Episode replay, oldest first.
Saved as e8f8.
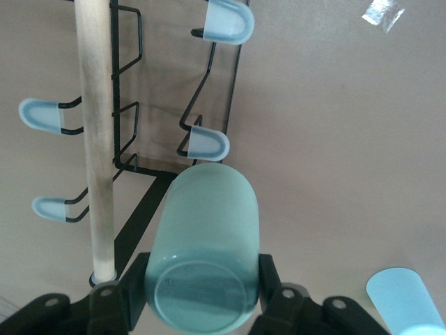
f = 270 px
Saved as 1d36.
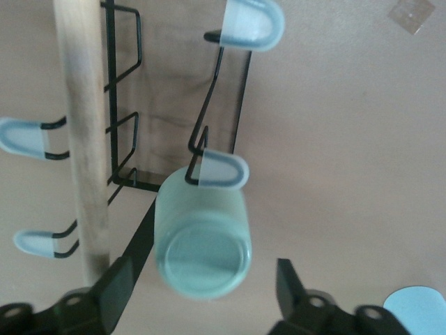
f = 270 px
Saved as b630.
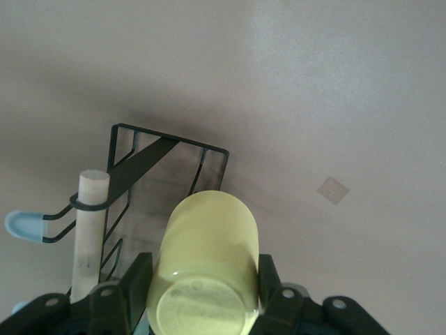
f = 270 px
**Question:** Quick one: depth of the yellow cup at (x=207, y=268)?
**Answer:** 12.6 centimetres.

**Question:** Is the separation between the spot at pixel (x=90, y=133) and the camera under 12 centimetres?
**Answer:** No.

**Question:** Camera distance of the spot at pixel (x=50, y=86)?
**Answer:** 29.2 centimetres.

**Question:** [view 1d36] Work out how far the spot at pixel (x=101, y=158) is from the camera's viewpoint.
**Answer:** 10.7 centimetres.

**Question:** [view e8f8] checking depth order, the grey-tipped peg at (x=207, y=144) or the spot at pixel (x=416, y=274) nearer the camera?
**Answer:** The grey-tipped peg at (x=207, y=144).

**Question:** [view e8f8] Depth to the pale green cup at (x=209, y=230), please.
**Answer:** 13.0 centimetres.

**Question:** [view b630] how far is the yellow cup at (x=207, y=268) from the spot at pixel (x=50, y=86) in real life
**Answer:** 28.2 centimetres.

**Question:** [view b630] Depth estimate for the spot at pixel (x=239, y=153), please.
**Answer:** 29.9 centimetres.

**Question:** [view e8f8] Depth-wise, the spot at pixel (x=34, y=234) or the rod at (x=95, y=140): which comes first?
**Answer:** The rod at (x=95, y=140).

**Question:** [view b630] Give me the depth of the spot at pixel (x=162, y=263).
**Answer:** 14.1 centimetres.

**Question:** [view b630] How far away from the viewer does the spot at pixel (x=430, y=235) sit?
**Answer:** 31.1 centimetres.

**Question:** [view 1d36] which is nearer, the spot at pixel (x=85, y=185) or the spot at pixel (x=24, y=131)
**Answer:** The spot at pixel (x=85, y=185).

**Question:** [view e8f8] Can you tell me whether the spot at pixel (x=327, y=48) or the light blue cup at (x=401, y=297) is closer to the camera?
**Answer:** The spot at pixel (x=327, y=48).

